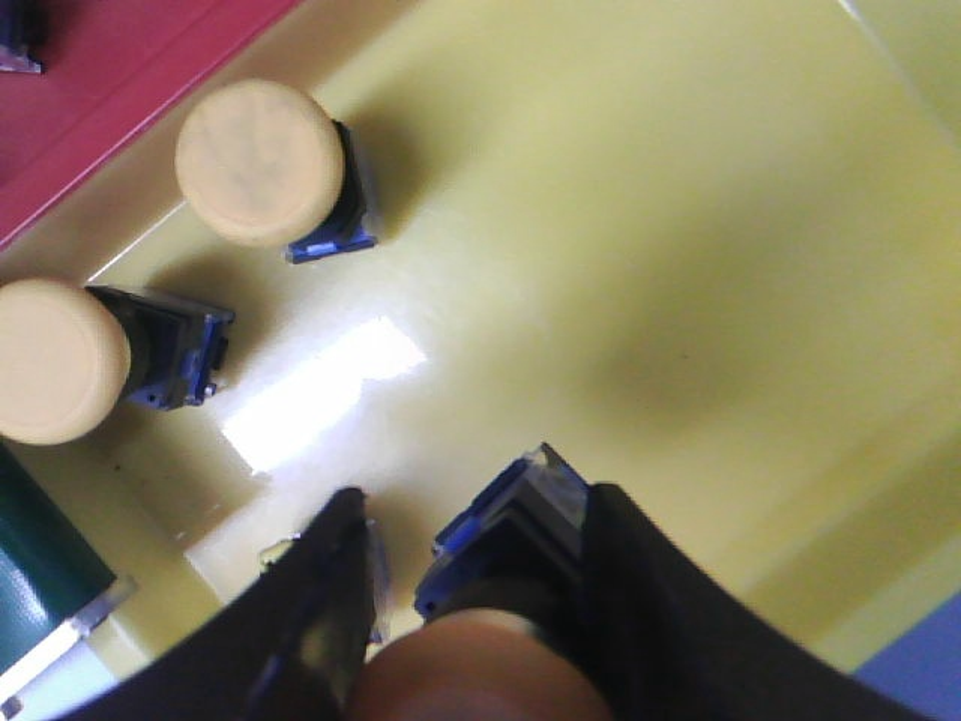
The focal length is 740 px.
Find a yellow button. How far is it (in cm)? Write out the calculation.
Pixel: (259, 146)
Edge pixels: (200, 102), (320, 222)
Span in the image = sqrt((320 - 200)^2 + (222 - 102)^2) = 170 px
Real span: about 3.8 cm
Distance = focal length * real span / span in the image = 740 * 3.8 / 170 = 16.5 cm
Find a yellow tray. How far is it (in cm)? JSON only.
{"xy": [668, 259], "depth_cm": 24.2}
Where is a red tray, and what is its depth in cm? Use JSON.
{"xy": [122, 59], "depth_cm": 24.4}
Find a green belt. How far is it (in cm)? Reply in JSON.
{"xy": [51, 574], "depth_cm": 18.6}
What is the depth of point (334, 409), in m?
0.25
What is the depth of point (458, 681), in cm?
8.4
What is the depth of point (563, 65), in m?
0.24
